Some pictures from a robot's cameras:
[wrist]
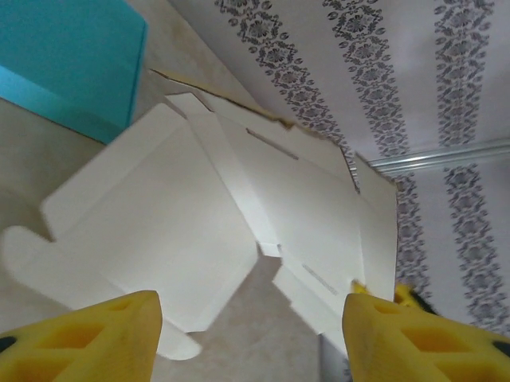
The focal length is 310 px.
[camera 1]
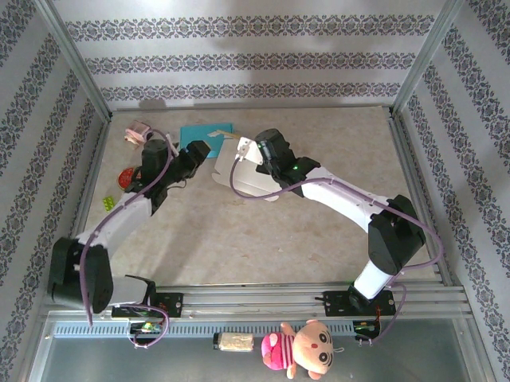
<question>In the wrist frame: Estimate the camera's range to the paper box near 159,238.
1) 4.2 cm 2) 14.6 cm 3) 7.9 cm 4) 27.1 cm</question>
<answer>4</answer>
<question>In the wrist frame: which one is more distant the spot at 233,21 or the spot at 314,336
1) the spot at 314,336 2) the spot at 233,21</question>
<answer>1</answer>
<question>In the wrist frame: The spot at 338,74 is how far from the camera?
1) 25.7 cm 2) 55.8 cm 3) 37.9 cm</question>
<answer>2</answer>
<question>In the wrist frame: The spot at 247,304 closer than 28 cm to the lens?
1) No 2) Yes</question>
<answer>1</answer>
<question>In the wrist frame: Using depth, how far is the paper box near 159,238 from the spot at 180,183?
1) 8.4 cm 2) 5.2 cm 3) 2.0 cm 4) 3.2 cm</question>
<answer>2</answer>
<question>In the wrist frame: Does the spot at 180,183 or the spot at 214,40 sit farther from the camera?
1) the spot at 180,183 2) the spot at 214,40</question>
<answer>2</answer>
